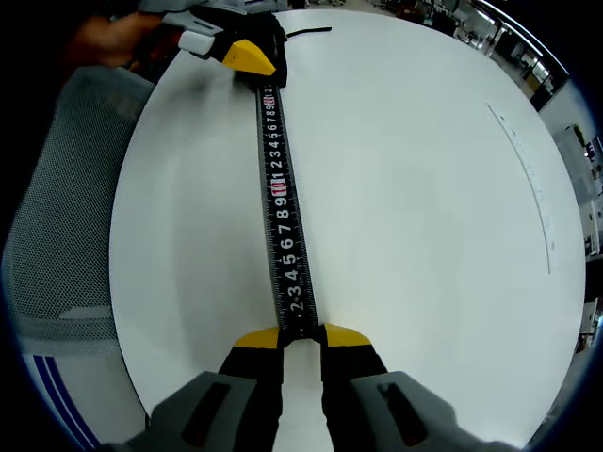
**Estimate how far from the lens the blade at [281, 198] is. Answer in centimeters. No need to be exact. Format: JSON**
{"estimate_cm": 13}

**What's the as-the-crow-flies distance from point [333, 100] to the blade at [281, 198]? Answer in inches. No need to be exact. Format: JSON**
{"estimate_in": 5}

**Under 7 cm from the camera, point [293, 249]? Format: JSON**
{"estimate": false}

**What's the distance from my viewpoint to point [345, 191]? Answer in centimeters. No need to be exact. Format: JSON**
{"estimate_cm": 15}

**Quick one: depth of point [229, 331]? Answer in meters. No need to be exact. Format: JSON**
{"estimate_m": 0.13}

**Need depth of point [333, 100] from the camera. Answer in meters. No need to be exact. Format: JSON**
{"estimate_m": 0.17}

